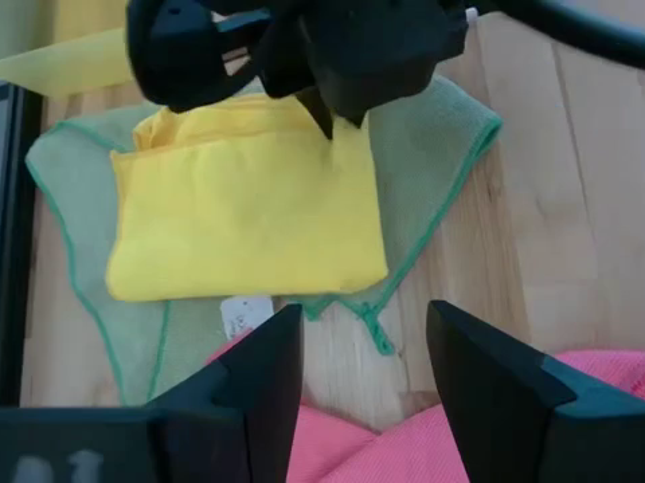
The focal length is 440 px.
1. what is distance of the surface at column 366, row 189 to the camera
Roughly 10.8 in.
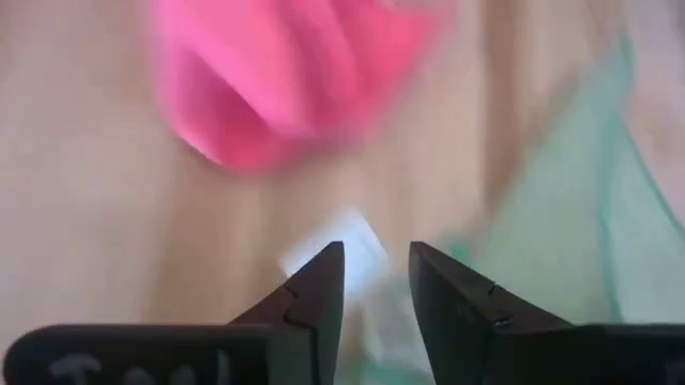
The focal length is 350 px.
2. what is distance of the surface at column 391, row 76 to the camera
Roughly 8.5 in.
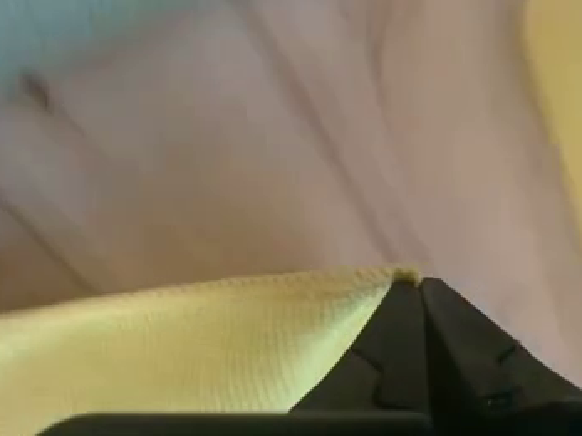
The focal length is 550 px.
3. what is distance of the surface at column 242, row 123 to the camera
Roughly 6.2 in.
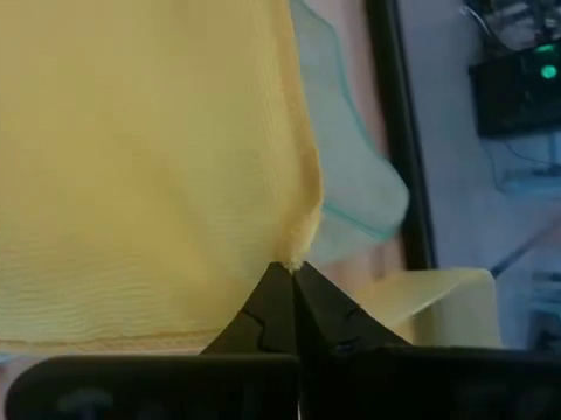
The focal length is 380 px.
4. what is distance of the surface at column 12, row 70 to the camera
Roughly 5.5 in.
